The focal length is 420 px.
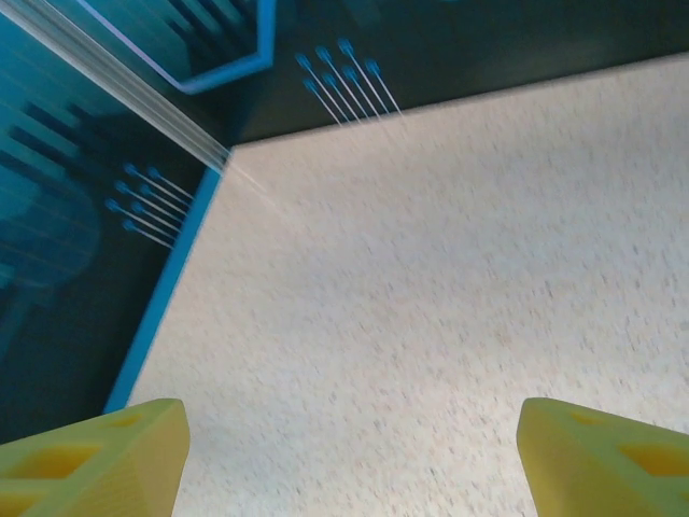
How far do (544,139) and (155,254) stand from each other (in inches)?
26.75

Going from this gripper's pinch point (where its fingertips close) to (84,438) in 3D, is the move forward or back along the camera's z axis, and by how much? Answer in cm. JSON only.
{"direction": "back", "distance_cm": 2.1}

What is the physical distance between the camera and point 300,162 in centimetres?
69.9

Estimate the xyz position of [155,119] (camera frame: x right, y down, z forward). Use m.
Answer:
(-0.350, -0.264, 0.769)

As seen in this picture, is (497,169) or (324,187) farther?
(324,187)

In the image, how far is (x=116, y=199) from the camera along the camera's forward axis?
0.736m

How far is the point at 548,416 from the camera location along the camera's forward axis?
3.15 inches

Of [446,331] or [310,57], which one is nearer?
[446,331]

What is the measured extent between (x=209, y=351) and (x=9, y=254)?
0.328 m

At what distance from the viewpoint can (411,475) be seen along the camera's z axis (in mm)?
396

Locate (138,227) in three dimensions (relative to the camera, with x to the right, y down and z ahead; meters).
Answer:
(-0.380, -0.064, 0.767)

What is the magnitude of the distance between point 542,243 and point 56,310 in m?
0.709

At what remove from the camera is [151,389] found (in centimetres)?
66.5

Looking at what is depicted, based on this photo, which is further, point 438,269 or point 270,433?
point 270,433

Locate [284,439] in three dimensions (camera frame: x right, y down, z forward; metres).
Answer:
(-0.071, 0.206, 0.489)

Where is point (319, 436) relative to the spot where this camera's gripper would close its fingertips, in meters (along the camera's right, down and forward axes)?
(-0.031, 0.158, 0.374)

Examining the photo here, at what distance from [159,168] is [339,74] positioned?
0.413 m

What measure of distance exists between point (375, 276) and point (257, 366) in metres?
0.200

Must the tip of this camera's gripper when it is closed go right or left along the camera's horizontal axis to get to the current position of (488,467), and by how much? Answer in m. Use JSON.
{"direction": "right", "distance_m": 0.122}

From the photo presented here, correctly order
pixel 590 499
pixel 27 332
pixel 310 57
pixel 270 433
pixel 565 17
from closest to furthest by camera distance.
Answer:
pixel 590 499
pixel 565 17
pixel 270 433
pixel 310 57
pixel 27 332

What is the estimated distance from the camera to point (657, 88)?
16.65 inches

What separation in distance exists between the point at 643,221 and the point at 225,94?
622 mm

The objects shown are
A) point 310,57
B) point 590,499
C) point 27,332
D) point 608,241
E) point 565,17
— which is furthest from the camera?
point 27,332

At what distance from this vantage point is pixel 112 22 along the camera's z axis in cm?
61.7

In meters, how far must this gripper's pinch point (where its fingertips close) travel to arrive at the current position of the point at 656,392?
0.338

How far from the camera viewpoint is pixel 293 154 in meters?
0.720

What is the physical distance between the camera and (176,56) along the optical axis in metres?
0.650
